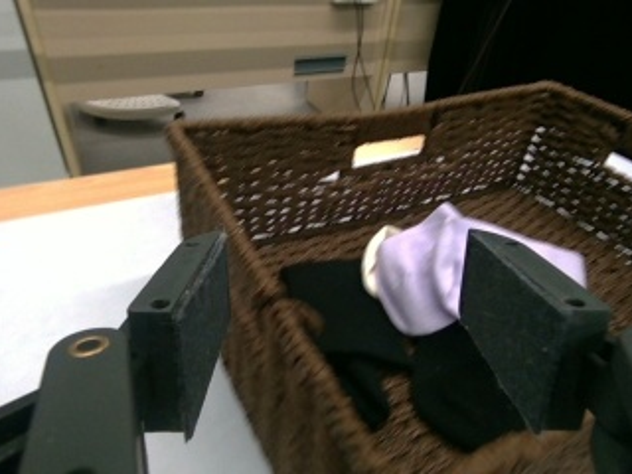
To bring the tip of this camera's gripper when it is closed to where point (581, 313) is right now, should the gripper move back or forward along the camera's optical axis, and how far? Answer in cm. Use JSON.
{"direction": "back", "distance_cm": 4.4}

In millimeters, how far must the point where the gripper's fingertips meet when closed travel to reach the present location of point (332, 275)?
223

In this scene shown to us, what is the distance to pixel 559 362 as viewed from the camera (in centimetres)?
7.2

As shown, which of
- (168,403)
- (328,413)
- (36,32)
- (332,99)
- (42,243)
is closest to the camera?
(168,403)

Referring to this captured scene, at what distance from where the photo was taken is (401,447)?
247mm

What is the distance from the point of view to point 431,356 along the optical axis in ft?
0.950

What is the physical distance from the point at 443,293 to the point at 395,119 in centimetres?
16.2

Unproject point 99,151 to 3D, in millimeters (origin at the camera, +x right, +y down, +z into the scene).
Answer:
(-911, -362, 1770)

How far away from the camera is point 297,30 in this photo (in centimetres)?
151.7

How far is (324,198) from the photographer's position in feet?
1.239

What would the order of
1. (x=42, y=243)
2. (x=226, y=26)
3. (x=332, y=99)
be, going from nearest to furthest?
(x=42, y=243), (x=226, y=26), (x=332, y=99)

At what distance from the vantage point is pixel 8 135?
1.283 meters

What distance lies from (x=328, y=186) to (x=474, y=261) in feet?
0.907

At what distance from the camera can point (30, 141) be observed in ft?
4.337

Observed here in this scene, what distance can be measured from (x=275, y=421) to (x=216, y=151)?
0.193 meters

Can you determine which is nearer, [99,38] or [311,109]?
[99,38]

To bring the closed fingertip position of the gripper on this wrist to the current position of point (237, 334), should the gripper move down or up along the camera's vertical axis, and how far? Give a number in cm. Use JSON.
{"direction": "down", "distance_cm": 4.4}

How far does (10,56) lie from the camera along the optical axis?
1165 mm

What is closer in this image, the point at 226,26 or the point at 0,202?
the point at 0,202

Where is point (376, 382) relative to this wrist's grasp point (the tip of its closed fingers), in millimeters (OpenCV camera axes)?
(31, 83, 154)

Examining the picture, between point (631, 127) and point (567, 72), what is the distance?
1.212 metres

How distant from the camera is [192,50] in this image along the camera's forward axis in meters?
1.404

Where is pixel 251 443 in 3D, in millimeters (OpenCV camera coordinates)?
(-36, 116, 239)

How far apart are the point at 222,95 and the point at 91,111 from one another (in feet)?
2.316

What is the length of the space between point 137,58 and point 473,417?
1446 millimetres

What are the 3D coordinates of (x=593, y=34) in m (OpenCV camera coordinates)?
(0.822, -0.601, 1.287)

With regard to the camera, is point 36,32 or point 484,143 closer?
point 484,143
